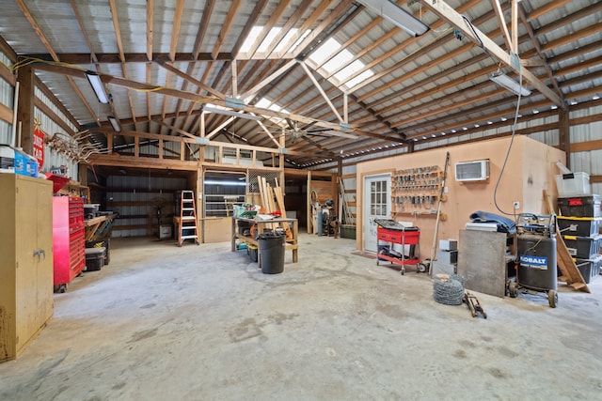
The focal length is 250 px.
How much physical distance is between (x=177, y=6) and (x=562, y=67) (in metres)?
6.96

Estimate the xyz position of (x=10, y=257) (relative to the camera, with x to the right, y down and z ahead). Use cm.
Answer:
(-247, 49, 214)

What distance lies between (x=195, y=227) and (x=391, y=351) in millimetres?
7379

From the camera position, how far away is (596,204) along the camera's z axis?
435 cm

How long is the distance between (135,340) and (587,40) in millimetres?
8038

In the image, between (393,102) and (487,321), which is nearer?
(487,321)

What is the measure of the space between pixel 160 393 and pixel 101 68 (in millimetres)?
5528

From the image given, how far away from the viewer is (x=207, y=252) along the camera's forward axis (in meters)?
6.96

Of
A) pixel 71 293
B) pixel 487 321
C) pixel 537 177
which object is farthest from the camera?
pixel 537 177

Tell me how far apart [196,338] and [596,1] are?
23.2 ft

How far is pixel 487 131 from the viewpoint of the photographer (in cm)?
718

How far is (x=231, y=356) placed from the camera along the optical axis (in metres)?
2.18

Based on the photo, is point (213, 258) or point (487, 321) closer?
point (487, 321)

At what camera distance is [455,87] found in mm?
6211

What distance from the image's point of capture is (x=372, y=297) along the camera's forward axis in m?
3.59

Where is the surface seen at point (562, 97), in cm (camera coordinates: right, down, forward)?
(571, -226, 550)

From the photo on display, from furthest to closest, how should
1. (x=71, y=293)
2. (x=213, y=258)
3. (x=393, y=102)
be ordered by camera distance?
(x=393, y=102) > (x=213, y=258) > (x=71, y=293)

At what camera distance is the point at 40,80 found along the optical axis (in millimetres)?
4629

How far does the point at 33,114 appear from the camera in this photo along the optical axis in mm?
4039

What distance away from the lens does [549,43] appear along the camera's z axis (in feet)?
14.6

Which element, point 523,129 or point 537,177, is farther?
point 523,129

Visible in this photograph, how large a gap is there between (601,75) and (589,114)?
0.97 metres

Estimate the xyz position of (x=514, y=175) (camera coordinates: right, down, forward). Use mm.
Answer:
(3513, -419, 4141)
